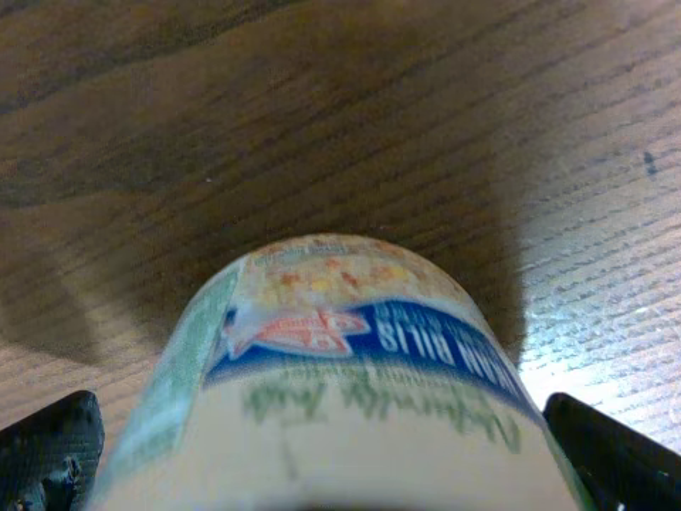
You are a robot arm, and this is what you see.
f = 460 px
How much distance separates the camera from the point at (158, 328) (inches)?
Approx. 4 inches

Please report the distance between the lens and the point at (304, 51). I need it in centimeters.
Approx. 8 centimeters

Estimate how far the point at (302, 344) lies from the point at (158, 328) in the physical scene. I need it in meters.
Approx. 0.05 meters

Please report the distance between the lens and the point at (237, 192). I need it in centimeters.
Approx. 9 centimeters

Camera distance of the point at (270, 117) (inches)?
Approx. 3 inches

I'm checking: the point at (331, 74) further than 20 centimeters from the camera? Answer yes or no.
No

